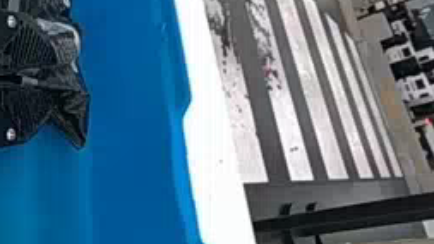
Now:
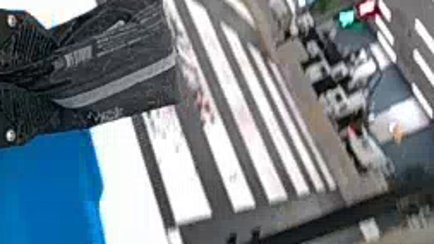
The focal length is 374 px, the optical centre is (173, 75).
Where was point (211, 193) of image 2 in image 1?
[270, 158]
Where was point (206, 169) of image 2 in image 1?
[267, 135]
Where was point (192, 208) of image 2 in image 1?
[250, 170]
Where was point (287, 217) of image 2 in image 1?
[345, 197]
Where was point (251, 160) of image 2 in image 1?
[314, 135]
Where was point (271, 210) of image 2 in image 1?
[329, 187]
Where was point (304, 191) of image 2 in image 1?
[367, 174]
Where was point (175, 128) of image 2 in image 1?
[241, 87]
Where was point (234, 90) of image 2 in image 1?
[305, 59]
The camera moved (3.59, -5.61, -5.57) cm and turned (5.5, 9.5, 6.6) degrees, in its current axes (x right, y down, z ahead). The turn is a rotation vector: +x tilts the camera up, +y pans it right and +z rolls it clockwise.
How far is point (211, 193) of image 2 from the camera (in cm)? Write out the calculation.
Match in image 1: (270, 158)
Lens distortion: small
With the camera's turn undone = (270, 158) rotated by (-5.5, -9.5, -6.6) degrees = (218, 185)
Parallax in y = 185 − 193 = -8 px, too small to triangulate
Depth by eye ≈ 227.2 cm
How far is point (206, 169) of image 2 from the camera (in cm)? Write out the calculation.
Match in image 1: (267, 135)
Lens distortion: small
With the camera's turn undone = (267, 135) rotated by (-5.5, -9.5, -6.6) degrees = (213, 163)
Parallax in x = 213 − 206 = 7 px, too small to triangulate
Depth by eye ≈ 237.2 cm
